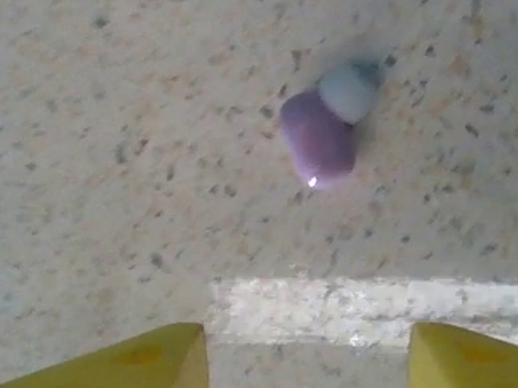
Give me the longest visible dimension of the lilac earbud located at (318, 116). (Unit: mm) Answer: Approximately 25mm.
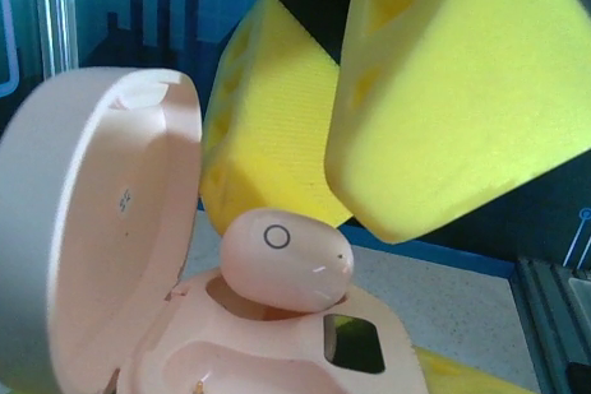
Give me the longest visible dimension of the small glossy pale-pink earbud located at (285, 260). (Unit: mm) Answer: Approximately 22mm.
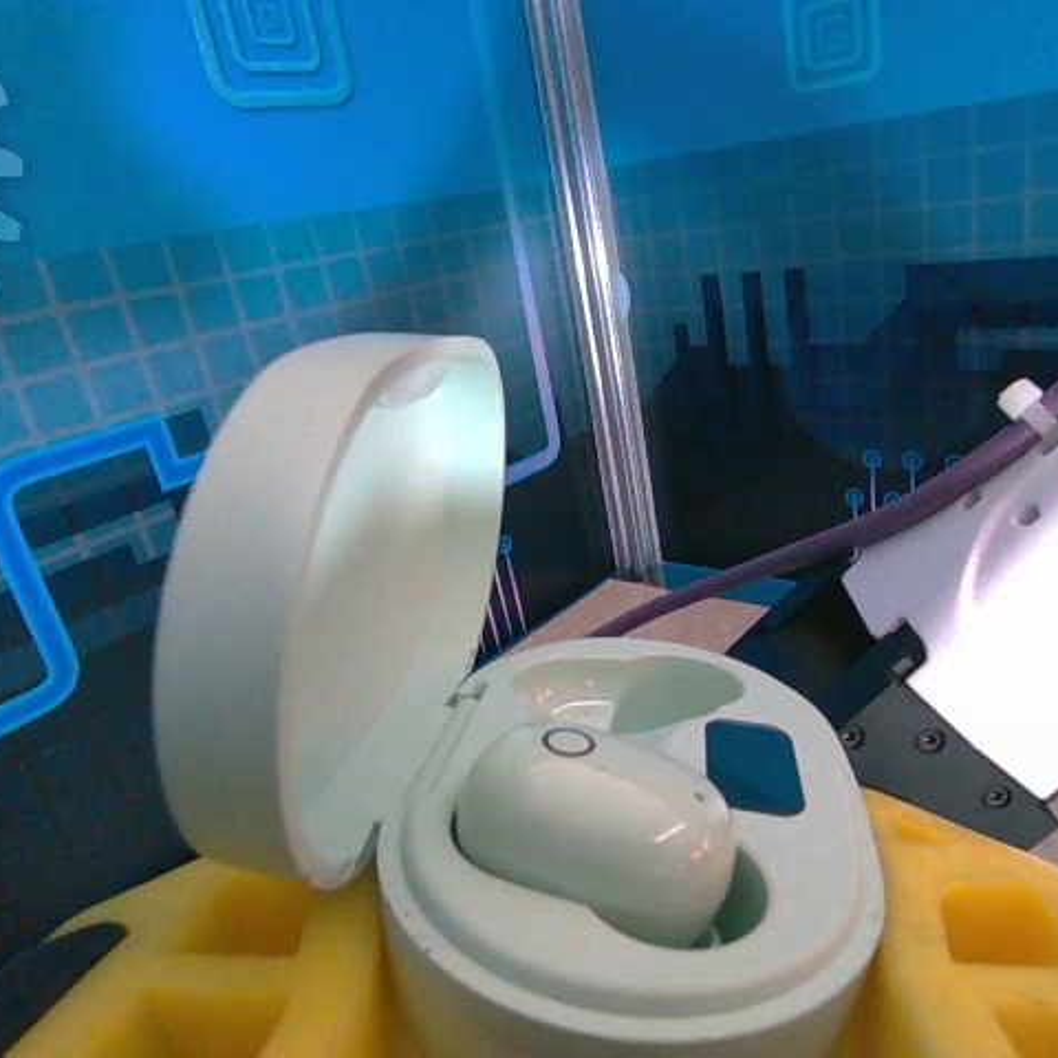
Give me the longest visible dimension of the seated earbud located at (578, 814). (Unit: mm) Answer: Approximately 20mm.
